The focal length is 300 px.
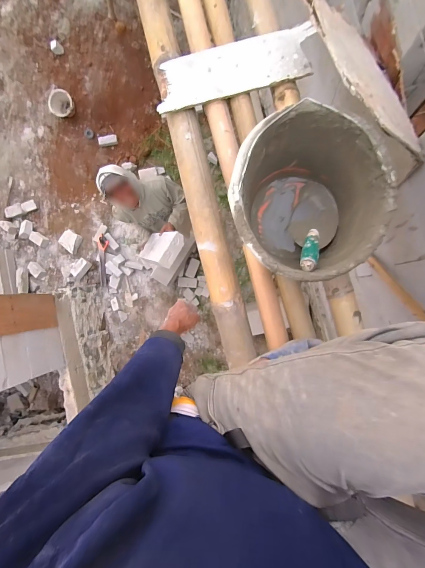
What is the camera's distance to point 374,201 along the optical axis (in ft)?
1.660

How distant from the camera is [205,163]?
27.96 inches

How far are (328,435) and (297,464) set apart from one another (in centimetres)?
7.1

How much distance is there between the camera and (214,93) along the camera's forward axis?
68.8 cm

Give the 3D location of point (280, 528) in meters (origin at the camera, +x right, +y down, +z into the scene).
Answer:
(0.054, 0.192, 0.233)

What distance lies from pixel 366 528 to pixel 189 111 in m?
0.824

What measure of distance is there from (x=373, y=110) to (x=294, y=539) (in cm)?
57.6

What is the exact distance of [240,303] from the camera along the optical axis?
679 mm

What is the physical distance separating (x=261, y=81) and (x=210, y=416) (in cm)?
72.1

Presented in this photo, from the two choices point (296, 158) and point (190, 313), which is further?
point (190, 313)

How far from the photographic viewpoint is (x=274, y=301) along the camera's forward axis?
2.245ft

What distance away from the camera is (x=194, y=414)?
0.462 metres

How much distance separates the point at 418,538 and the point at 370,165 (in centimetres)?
53.5

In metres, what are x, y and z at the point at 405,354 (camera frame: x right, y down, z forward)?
(0.183, 0.067, 0.281)

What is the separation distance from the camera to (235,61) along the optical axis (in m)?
0.690

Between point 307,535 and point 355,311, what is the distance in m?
0.494

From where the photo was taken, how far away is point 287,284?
66.9cm

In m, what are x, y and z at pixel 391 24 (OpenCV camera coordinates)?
(0.390, -0.562, 0.643)

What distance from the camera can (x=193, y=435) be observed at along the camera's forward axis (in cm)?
39.0

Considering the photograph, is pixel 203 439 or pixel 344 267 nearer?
pixel 203 439

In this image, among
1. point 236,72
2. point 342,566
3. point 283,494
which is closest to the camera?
point 342,566

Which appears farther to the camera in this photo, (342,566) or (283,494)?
(283,494)

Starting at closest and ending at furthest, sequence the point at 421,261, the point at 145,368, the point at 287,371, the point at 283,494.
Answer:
the point at 283,494 < the point at 287,371 < the point at 145,368 < the point at 421,261
